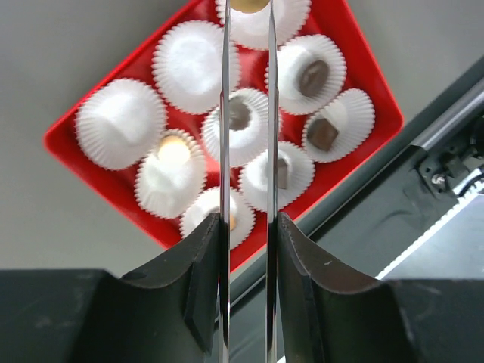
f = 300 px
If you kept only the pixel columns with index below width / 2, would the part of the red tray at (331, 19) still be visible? no
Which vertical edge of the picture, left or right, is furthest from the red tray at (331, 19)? left
